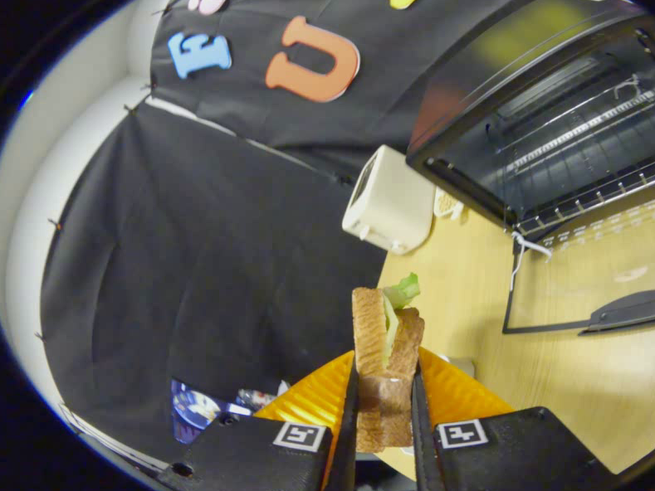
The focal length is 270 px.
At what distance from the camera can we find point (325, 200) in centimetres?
101.5

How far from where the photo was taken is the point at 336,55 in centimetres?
56.8

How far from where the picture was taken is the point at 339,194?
1030 mm

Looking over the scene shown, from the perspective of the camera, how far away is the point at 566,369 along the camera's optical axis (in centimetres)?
15.5

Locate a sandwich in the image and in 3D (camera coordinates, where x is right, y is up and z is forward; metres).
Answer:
[387,360], at (0.024, -0.058, 0.106)

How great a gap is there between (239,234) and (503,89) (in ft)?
2.985

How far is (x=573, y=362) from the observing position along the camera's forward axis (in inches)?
5.97

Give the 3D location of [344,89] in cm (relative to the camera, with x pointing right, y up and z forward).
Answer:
(2.3, 51.8, 66.4)

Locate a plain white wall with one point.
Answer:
(63, 135)

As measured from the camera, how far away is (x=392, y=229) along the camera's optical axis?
1.656ft

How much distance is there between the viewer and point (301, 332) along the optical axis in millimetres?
935

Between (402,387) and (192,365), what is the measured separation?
982 millimetres

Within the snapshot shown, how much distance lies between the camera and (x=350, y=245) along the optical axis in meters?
1.019

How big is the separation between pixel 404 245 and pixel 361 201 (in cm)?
13.9

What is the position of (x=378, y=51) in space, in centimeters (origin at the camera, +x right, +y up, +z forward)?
(9.1, 57.0, 51.2)

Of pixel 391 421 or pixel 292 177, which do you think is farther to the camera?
pixel 292 177

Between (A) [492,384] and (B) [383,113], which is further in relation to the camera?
(B) [383,113]

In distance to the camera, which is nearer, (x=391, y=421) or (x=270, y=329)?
(x=391, y=421)

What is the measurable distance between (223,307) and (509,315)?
0.865m

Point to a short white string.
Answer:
(542,250)

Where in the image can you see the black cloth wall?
(196, 259)

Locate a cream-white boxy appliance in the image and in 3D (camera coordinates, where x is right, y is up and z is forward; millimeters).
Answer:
(388,201), at (108, 90, 472)
